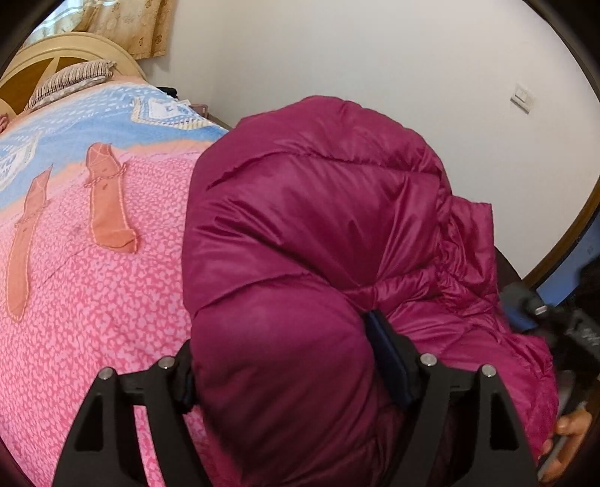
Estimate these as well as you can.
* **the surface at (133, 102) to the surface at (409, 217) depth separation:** 26 centimetres.
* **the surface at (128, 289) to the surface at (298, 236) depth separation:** 3 centimetres.
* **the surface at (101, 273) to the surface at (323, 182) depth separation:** 2 centimetres.
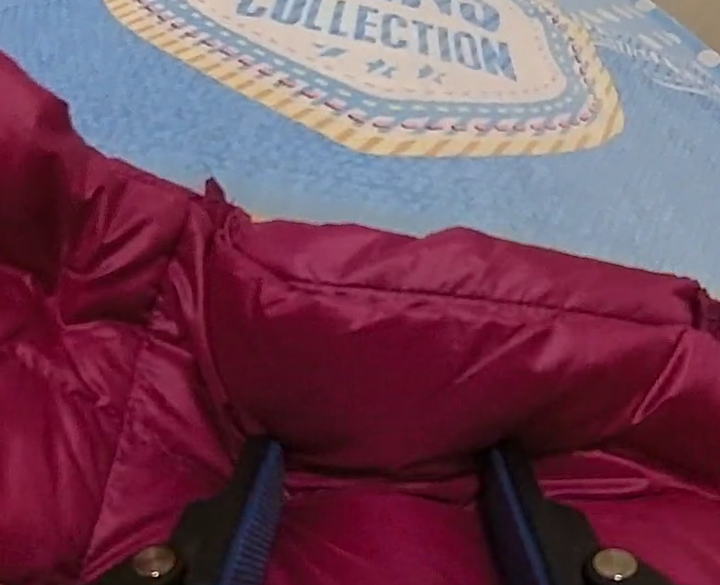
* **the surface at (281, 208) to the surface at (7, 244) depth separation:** 7 centimetres.
